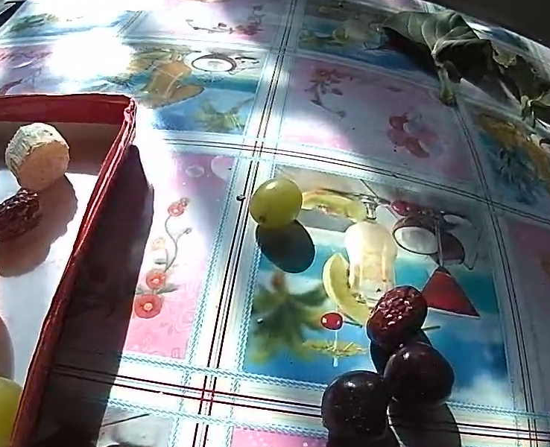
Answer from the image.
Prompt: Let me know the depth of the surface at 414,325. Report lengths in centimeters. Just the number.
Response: 17.8

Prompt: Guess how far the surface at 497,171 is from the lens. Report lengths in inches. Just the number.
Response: 11.7

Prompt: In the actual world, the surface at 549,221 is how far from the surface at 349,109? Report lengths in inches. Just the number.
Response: 6.1

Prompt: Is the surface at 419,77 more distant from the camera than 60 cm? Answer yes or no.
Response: no

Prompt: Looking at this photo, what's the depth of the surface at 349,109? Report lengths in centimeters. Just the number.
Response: 31.3

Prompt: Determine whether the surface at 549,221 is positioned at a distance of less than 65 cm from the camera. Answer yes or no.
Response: yes

